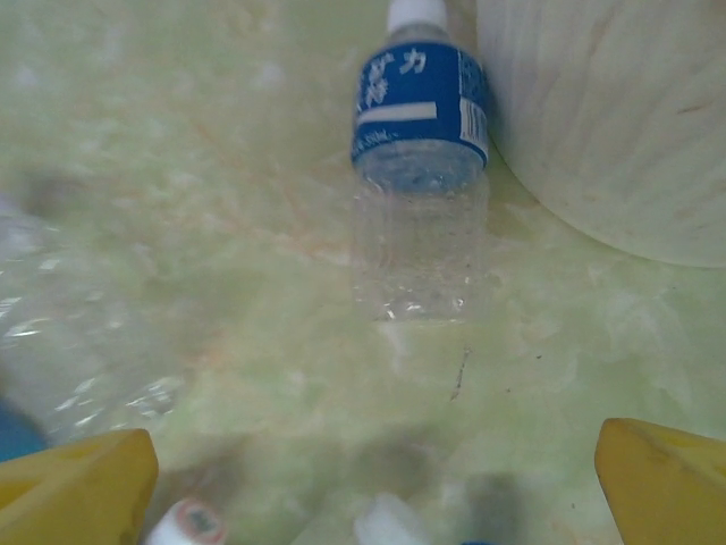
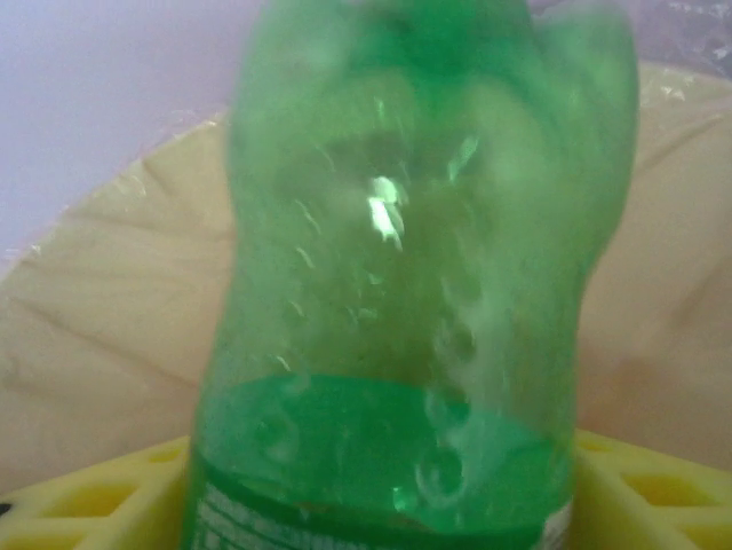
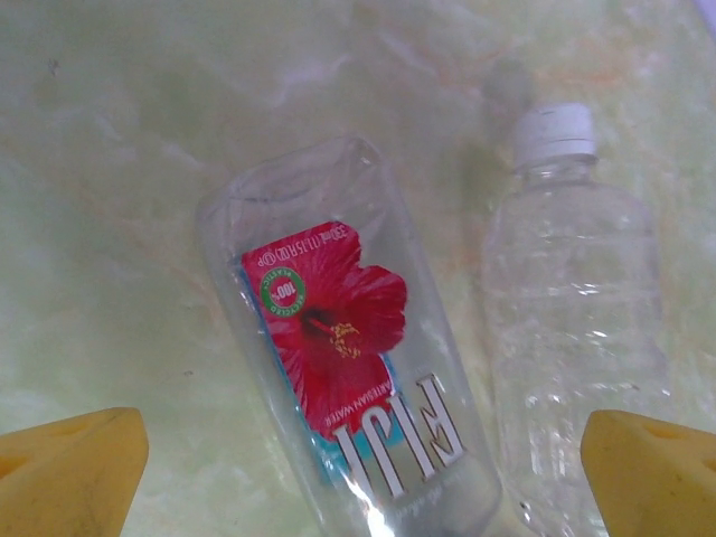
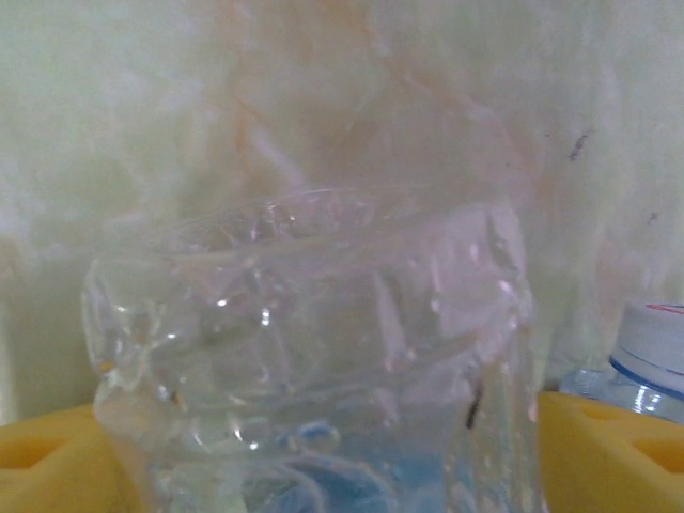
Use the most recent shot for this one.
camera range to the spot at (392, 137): 3.9 in
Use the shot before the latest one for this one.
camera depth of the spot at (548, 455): 6.0 in
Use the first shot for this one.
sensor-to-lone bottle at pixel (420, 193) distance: 9.3 in
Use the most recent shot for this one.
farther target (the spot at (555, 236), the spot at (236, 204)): the spot at (555, 236)
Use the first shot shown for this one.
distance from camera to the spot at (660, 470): 2.9 in
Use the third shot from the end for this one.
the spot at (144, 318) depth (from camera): 6.5 in
